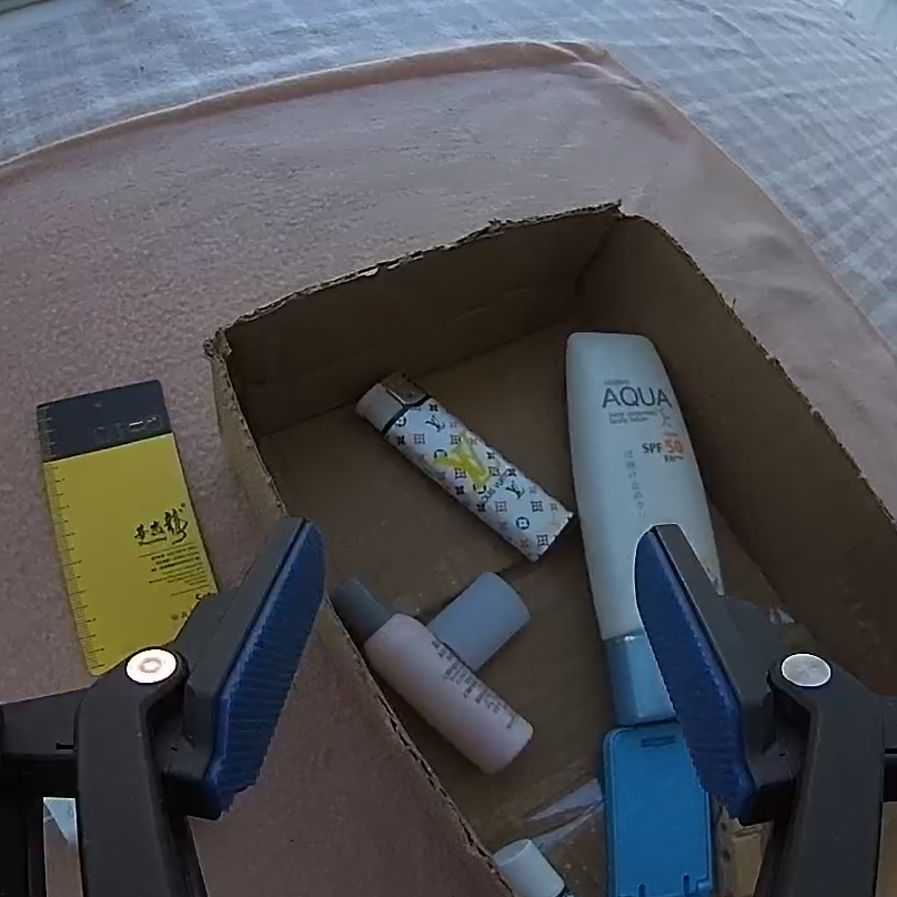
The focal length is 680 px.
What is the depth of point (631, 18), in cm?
53.1
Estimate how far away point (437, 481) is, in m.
0.227
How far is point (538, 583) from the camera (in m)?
0.224
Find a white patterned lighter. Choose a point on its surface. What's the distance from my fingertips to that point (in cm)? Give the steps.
Where the fingertips would meet: at (478, 529), depth ≈ 13.1 cm
White patterned lighter: at (479, 479), depth ≈ 22.6 cm
Forward = object depth − fingertip depth = 22.6 − 13.1 = 9.5 cm
Right of the fingertips ≈ 0.0 cm
Down from the fingertips ≈ 0.8 cm
Distance = √(forward² + right² + down²) = √(9.5² + 0.0² + 0.8²) = 9.5 cm
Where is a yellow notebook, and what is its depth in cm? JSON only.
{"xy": [116, 484], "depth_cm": 20.6}
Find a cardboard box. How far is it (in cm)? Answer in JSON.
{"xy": [473, 319], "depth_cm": 25.5}
